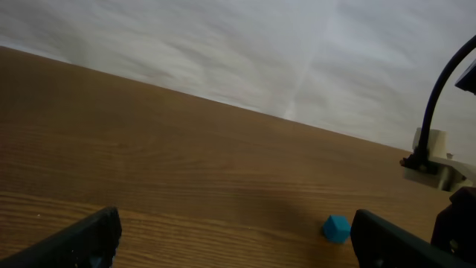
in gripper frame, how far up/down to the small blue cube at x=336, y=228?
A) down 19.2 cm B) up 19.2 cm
A
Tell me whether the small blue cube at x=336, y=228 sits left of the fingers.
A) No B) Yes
A
